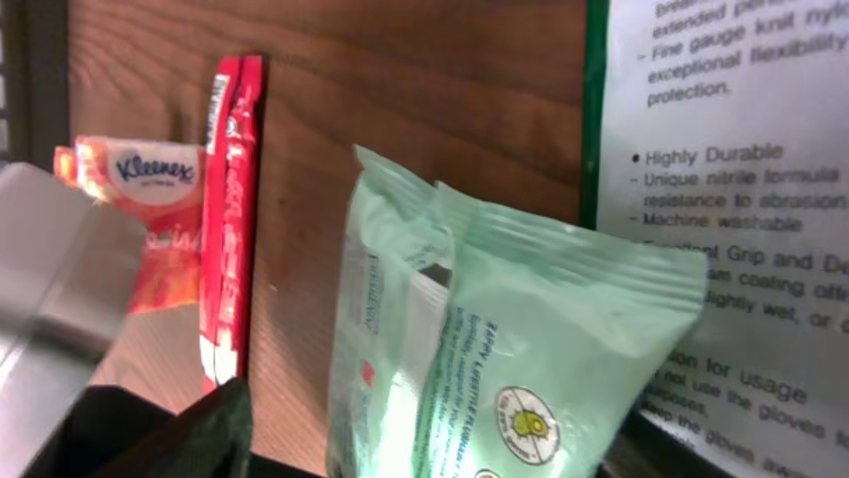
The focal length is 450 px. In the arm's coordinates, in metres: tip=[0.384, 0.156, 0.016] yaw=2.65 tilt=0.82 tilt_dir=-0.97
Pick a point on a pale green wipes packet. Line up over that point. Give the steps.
Pale green wipes packet: pixel (571, 309)
Spot straight below the gripper: (423, 403)
Error right in the image ≈ 0.031 m
Error up in the image ≈ 0.026 m
Image right, in the arm's axes = (cos(yaw), sin(yaw)) = (cos(2.65), sin(2.65)) = (-0.882, 0.472)
Image up, in the arm's axes = (-sin(yaw), cos(yaw)) = (-0.472, -0.882)
Move = error right * image right + error up * image up = 0.031 * (-0.882, 0.472) + 0.026 * (-0.472, -0.882) = (-0.040, -0.008) m
New position = tip + move = (0.384, 0.156) + (-0.040, -0.008) = (0.344, 0.148) m
Distance to move = sqrt((-0.040)^2 + (-0.008)^2) = 0.041 m
Lined up already (within 0.02 m)? 0.041 >= 0.02, so no
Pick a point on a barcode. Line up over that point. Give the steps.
Barcode: pixel (221, 83)
Spot straight below the gripper: (423, 403)
Error right in the image ≈ -0.120 m
Error up in the image ≈ 0.096 m
Image right, in the arm's axes = (cos(yaw), sin(yaw)) = (cos(2.65), sin(2.65)) = (-0.882, 0.472)
Image up, in the arm's axes = (-sin(yaw), cos(yaw)) = (-0.472, -0.882)
Move = error right * image right + error up * image up = -0.120 * (-0.882, 0.472) + 0.096 * (-0.472, -0.882) = (0.061, -0.141) m
New position = tip + move = (0.384, 0.156) + (0.061, -0.141) = (0.445, 0.015) m
Distance to move = sqrt(0.061^2 + (-0.141)^2) = 0.154 m
Lined up already (within 0.02 m)? 0.154 >= 0.02, so no
